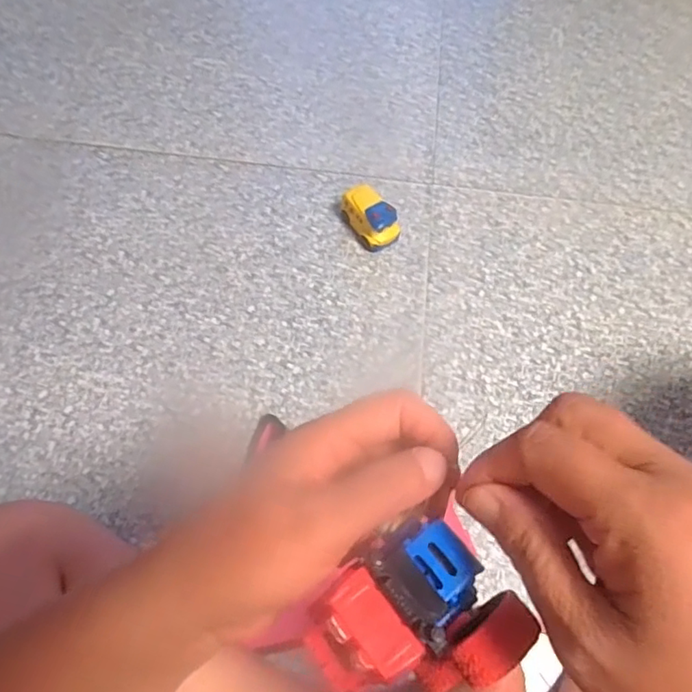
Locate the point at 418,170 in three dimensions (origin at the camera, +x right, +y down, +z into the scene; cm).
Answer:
(11.6, -28.1, 87.2)

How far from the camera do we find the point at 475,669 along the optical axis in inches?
8.11

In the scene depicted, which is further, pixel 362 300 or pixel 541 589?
pixel 362 300

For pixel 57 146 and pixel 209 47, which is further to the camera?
pixel 209 47

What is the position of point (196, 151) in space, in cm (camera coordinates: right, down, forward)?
(-24.0, -31.2, 87.4)

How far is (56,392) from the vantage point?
26.46 inches

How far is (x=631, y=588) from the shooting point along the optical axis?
15.9 centimetres

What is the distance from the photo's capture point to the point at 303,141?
89.3 centimetres

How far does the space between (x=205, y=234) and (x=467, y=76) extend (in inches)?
22.28

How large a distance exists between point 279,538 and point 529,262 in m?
0.69

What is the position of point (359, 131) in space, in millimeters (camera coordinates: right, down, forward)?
(22, -360, 912)

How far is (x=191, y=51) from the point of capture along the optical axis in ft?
3.24

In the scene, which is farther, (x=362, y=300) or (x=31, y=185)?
(x=31, y=185)

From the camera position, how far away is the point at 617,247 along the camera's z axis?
2.695 ft

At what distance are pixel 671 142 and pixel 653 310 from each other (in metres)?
0.35

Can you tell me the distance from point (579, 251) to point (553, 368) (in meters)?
0.20

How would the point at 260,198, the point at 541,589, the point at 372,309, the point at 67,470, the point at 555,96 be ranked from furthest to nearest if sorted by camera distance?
the point at 555,96 > the point at 260,198 > the point at 372,309 > the point at 67,470 > the point at 541,589

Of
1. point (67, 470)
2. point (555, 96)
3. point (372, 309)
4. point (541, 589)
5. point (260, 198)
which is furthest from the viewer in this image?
point (555, 96)

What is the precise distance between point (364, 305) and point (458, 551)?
0.55 m

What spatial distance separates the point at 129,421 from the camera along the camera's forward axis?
0.66 meters

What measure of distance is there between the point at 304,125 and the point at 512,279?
430mm

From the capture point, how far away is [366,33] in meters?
1.03

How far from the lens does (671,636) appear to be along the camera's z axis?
0.15 m
